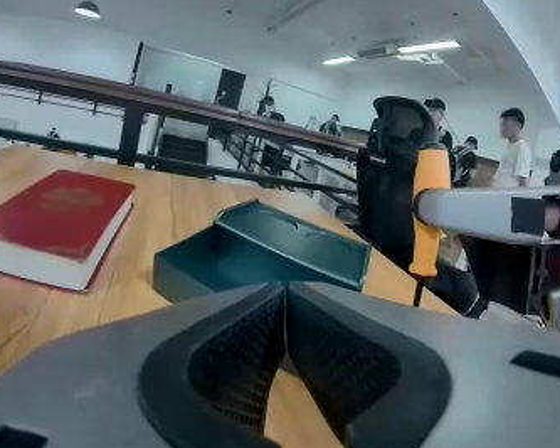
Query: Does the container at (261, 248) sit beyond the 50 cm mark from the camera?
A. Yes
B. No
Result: B. No
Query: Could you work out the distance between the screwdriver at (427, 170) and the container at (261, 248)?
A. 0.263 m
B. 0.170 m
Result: A. 0.263 m
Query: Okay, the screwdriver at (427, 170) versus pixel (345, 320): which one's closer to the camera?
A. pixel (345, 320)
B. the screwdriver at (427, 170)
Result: A. pixel (345, 320)
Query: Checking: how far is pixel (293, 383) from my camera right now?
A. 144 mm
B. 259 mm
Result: B. 259 mm
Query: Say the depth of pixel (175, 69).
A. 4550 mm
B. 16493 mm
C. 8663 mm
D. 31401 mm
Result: A. 4550 mm
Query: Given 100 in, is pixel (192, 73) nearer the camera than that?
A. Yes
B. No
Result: B. No
